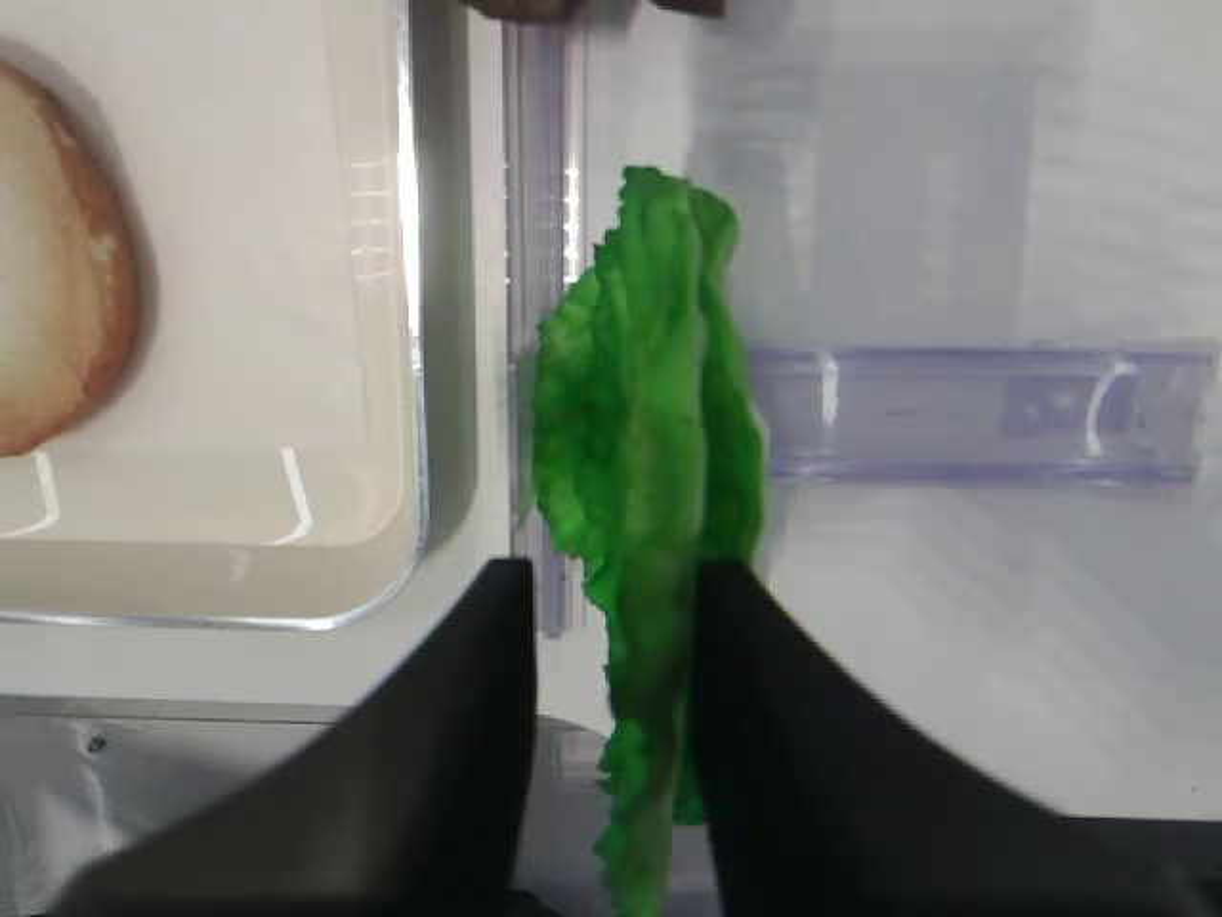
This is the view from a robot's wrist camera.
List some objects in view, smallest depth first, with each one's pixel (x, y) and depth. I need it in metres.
1. bread bun: [67, 279]; 0.205 m
2. clear plastic tray: [905, 174]; 0.213 m
3. clear plastic tray: [258, 461]; 0.234 m

